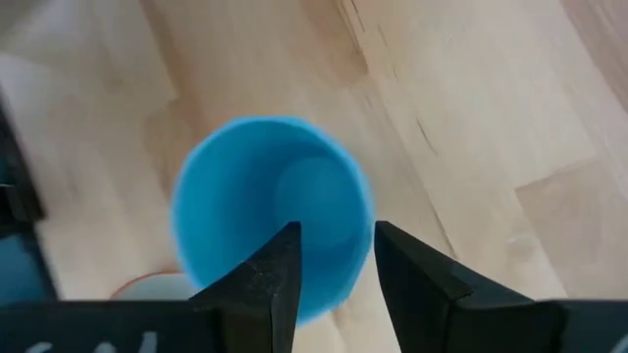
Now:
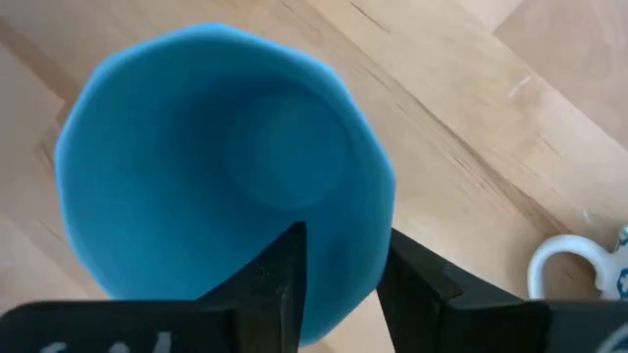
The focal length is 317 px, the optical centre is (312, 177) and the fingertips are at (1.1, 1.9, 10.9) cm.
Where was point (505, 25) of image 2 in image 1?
[526, 189]
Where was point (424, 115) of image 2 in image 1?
[436, 228]
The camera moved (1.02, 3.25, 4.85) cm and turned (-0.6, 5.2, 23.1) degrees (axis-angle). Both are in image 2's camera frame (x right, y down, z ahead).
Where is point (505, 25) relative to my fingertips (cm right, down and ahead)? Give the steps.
In image 1: (526, 189)
Lens distortion: small
With the camera's turn undone = (526, 189) rotated by (0.6, -5.2, -23.1) degrees = (475, 110)
Shift in y = 110 - 25 = 85 px
Pixels from centre = 110 - 177 = -67 px
Depth = (focal length * move down - pixels from centre * move ahead) / shift = (317 * 3.25 - (-67) * 4.85) / 85 = (1030.25 - (-324.95)) / 85 = 1355.2 / 85 = 15.9 cm
Right of the camera ~ 9.8 cm
Down from the camera ~ -7.8 cm
Offset = (right, down, depth) - fingertips = (9.8, -7.8, 15.9) - (1.1, 1.9, 10.9) = (8.7, -9.7, 5.0) cm
Between the fingers? no
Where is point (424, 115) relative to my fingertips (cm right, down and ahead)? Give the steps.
In image 1: (436, 228)
Lens distortion: small
With the camera's turn undone = (436, 228) rotated by (0.6, -5.2, -23.1) degrees = (413, 178)
Shift in y = 178 - 115 = 63 px
Pixels from centre = 178 - 177 = 1 px
Depth = (focal length * move down - pixels from centre * move ahead) / shift = (317 * 3.25 - 1 * 4.85) / 63 = (1030.25 - 4.85) / 63 = 1025.4 / 63 = 16.3 cm
Right of the camera = (x - centre x) * depth / focal length = (424 - 312) * 16.3 / 317 = 5.8 cm
Down from the camera = (y - centre y) * depth / focal length = (115 - 177) * 16.3 / 317 = -3.2 cm
Offset = (right, down, depth) - fingertips = (5.8, -3.2, 16.3) - (1.1, 1.9, 10.9) = (4.7, -5.1, 5.4) cm
Between the fingers? no
